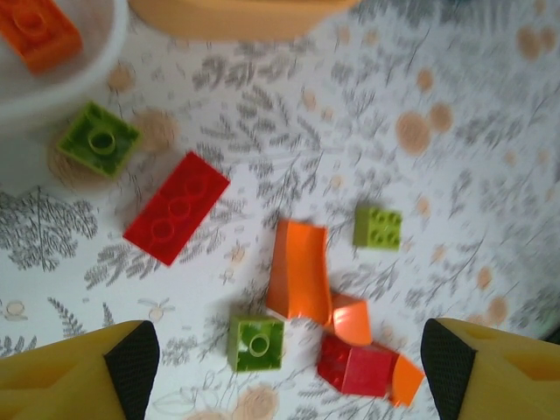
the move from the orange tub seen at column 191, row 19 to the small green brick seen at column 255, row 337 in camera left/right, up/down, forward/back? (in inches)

Right 1.4 in; down 7.5 in; forward 0.9 in

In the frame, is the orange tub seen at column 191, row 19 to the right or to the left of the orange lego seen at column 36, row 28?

Right

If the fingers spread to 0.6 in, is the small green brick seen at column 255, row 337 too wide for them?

Yes

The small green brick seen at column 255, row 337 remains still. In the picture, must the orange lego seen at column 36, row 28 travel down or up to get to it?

Down

